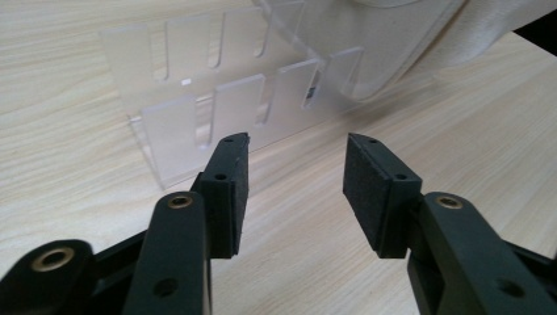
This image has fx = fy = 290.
Question: Which is closer: pixel (22, 124), pixel (230, 276)?
Answer: pixel (230, 276)

Question: Does pixel (419, 202) fall at a range of less than 180 millimeters from the camera? (yes/no)
Answer: yes

Question: What's the distance to pixel (51, 162) from the camera position, in mm?
Answer: 176

